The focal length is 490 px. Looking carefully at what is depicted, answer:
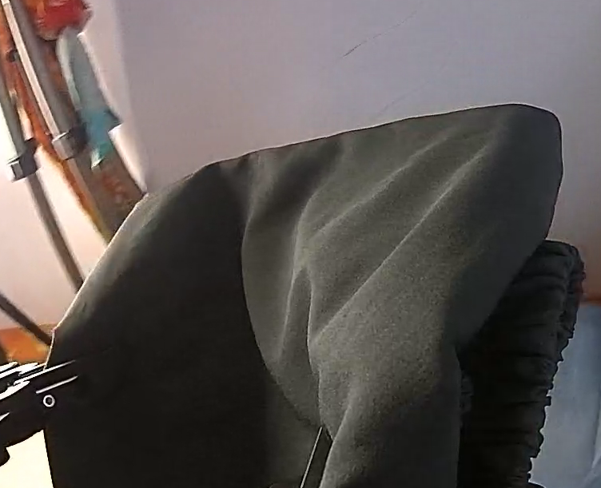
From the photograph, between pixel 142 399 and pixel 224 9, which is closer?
pixel 142 399

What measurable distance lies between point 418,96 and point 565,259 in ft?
0.891

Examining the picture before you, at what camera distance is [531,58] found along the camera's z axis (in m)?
0.294

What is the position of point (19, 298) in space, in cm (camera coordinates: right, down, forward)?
(-42.0, 6.3, 65.0)

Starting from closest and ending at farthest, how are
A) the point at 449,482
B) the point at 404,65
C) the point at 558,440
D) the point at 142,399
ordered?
the point at 449,482 < the point at 142,399 < the point at 558,440 < the point at 404,65

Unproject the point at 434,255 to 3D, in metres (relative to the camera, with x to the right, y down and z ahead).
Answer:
(0.026, 0.002, 0.096)

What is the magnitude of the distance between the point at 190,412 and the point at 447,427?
0.132m

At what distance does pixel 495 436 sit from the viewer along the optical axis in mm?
80

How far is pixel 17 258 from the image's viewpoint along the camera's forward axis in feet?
1.921

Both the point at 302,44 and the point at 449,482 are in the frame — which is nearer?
the point at 449,482

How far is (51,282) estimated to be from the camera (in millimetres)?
591

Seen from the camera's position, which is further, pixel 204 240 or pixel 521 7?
pixel 521 7

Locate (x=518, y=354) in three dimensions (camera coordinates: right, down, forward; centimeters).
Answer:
(4.1, 2.1, 8.6)

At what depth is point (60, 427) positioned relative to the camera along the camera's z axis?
19.0 cm

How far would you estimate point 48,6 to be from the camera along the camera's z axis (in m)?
0.288

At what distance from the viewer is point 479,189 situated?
0.105 meters

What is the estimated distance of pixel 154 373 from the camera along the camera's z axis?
19.8cm

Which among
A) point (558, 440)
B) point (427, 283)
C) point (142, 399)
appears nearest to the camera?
point (427, 283)

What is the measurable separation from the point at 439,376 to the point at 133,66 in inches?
15.48

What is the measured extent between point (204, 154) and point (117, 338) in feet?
0.782

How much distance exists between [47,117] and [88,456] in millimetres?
251

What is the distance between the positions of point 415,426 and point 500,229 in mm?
46

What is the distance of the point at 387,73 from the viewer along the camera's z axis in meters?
0.336
